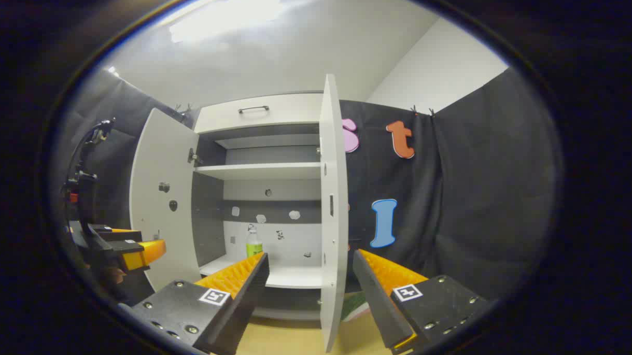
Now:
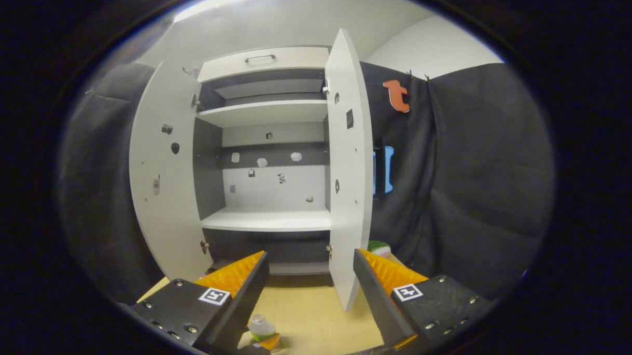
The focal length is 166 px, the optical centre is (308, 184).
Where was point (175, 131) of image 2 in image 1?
[172, 189]
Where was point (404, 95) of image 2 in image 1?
[408, 138]
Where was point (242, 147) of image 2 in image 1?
[242, 202]
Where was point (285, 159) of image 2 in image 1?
[284, 217]
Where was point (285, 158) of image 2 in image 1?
[283, 215]
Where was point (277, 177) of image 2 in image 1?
[275, 233]
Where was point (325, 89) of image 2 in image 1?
[318, 148]
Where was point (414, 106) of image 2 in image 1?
[419, 148]
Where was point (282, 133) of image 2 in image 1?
[281, 190]
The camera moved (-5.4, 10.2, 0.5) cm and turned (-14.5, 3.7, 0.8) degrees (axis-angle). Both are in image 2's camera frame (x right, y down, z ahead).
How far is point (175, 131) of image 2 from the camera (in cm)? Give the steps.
In image 1: (172, 189)
Lens distortion: too large to triangulate
Estimated depth ≈ 34.6 cm
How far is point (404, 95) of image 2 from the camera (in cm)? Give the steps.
In image 1: (408, 138)
Lens distortion: too large to triangulate
Estimated depth ≈ 82.5 cm
